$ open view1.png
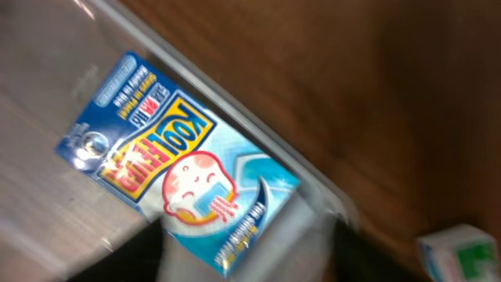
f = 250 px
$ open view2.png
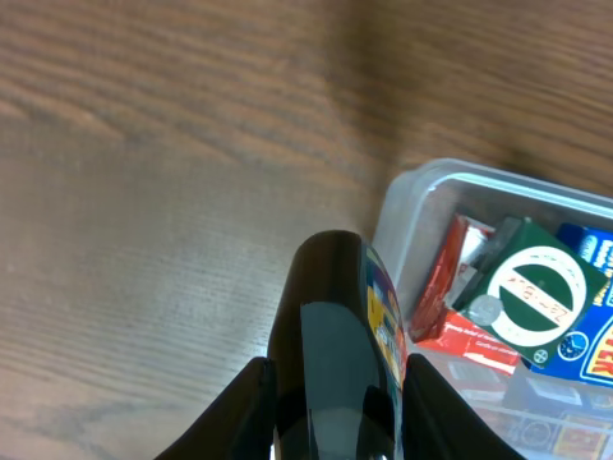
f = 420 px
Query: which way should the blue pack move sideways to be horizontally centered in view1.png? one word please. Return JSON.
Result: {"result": "right"}
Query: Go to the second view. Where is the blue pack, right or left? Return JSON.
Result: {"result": "right"}
